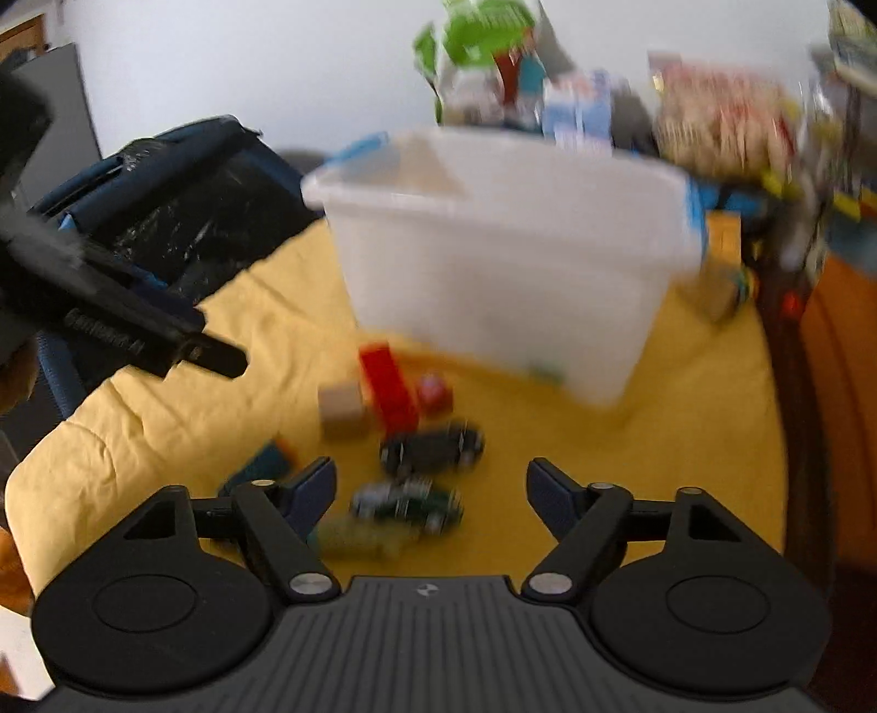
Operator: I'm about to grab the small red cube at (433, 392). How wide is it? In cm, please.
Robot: Close to 2.5 cm.
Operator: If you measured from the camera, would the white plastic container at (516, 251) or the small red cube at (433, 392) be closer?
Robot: The white plastic container is nearer the lens.
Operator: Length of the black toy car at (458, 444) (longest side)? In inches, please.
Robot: I'd put the black toy car at (458, 444) at 2.6 in.
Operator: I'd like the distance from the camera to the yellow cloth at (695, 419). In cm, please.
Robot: Its depth is about 25.6 cm.
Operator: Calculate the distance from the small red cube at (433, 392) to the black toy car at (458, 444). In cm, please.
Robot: It comes to 4.4 cm.
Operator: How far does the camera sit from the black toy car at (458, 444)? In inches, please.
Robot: Around 10.1 in.
